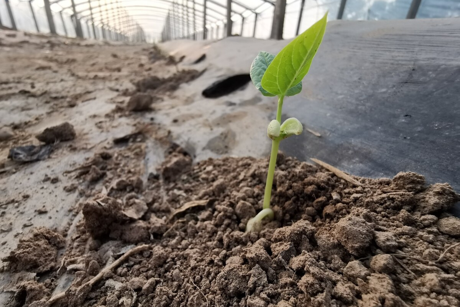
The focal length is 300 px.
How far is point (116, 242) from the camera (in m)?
0.204
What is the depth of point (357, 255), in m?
0.146
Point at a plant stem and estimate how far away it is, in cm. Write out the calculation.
Pixel: (272, 159)
Endpoints: (266, 208), (281, 96)
Apparent size = sqrt((281 - 266)^2 + (208 - 96)^2) = 113 px
Actual size ≈ 7.3 cm
Distance = focal length * actual size / apparent size = 300 * 7.3 / 113 = 19.4 cm
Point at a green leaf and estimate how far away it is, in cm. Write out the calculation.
Pixel: (294, 60)
Endpoints: (269, 92), (327, 14)
Apparent size = sqrt((327 - 269)^2 + (92 - 14)^2) = 97 px
Actual size ≈ 5.3 cm
Distance = focal length * actual size / apparent size = 300 * 5.3 / 97 = 16.4 cm
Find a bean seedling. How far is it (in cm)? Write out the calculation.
Pixel: (283, 85)
Endpoints: (253, 230), (325, 14)
Apparent size = sqrt((325 - 253)^2 + (230 - 14)^2) = 228 px
Actual size ≈ 13.0 cm
Distance = focal length * actual size / apparent size = 300 * 13.0 / 228 = 17.1 cm
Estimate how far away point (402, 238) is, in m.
0.146
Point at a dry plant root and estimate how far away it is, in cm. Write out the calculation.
Pixel: (102, 271)
Endpoints: (48, 303), (147, 244)
Apparent size = sqrt((147 - 48)^2 + (303 - 244)^2) = 115 px
Actual size ≈ 7.0 cm
Distance = focal length * actual size / apparent size = 300 * 7.0 / 115 = 18.3 cm
